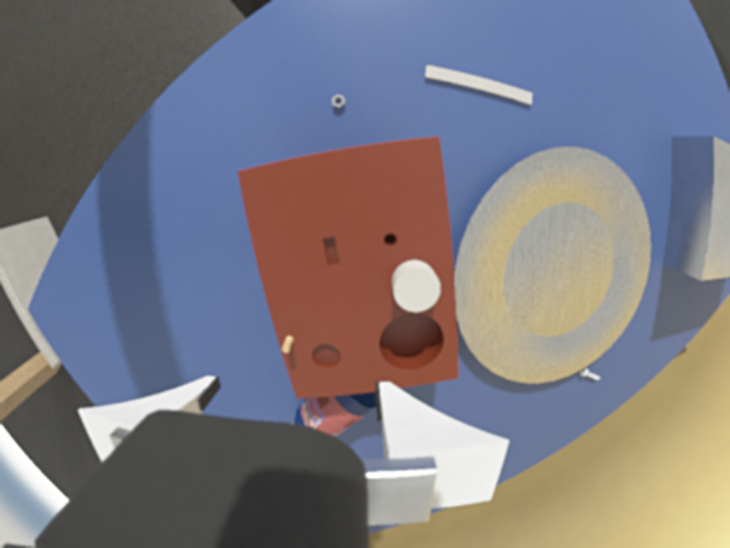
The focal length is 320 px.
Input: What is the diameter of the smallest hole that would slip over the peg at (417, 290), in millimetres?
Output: 28 mm
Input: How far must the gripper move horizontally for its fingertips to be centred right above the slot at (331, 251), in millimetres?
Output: 33 mm
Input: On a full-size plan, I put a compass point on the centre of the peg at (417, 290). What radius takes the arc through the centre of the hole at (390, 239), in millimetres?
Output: 32 mm
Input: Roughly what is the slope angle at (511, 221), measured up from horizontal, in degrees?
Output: 16 degrees
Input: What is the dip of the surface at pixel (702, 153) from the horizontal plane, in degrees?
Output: 90 degrees
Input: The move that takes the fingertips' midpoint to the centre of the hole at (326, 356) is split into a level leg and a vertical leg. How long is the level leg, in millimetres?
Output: 44 mm
